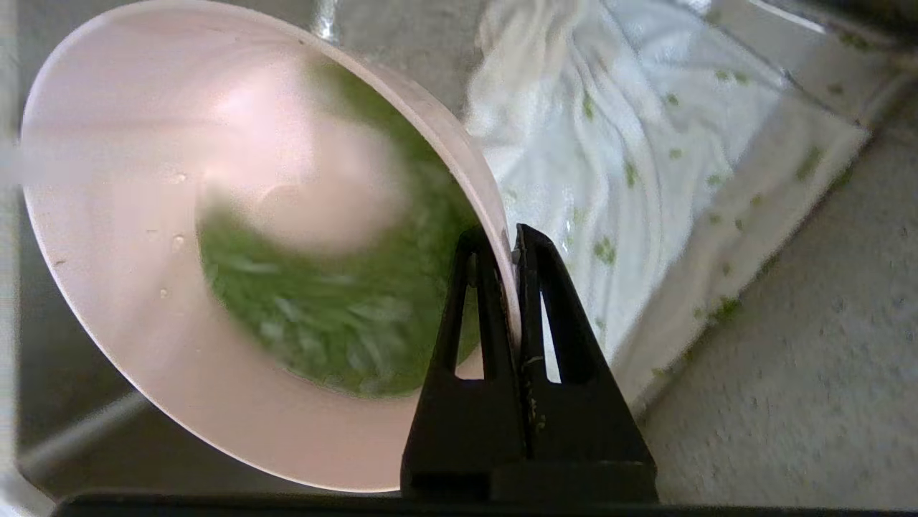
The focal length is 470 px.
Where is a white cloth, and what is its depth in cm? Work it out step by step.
Position in the image: (668, 159)
Edges: (478, 41), (755, 274)
Span in pixels = √((755 - 478)² + (274 - 41)²) = 362 px
Real span ≈ 26.4 cm
Depth = focal length · real span / span in pixels = 470 · 26.4 / 362 = 34.3 cm
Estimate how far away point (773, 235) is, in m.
0.319
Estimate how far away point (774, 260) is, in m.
0.323
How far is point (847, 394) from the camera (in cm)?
21.3
